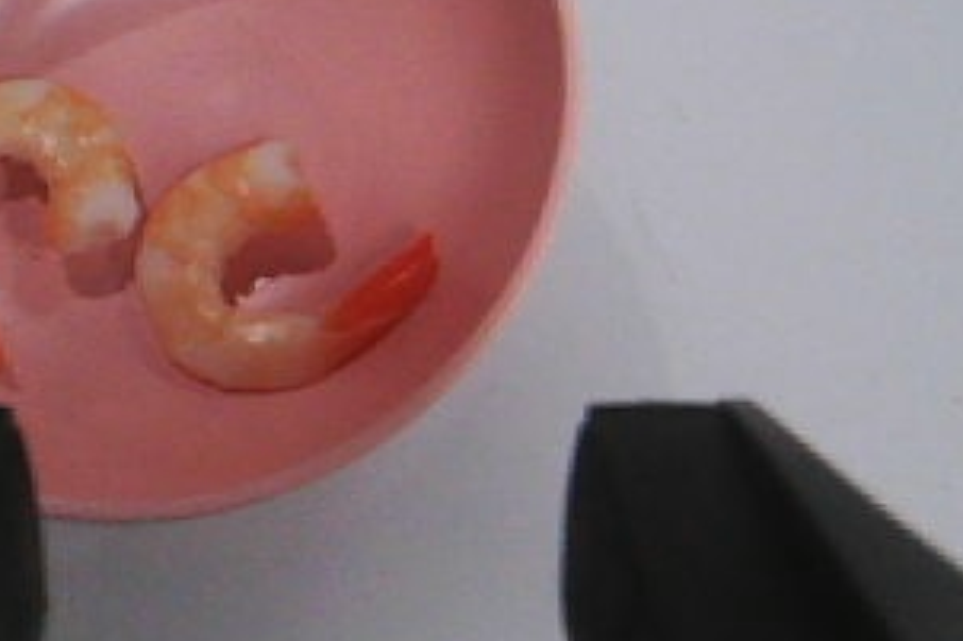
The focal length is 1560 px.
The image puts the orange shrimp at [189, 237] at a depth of 268 mm.
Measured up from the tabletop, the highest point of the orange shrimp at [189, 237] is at 23 mm.
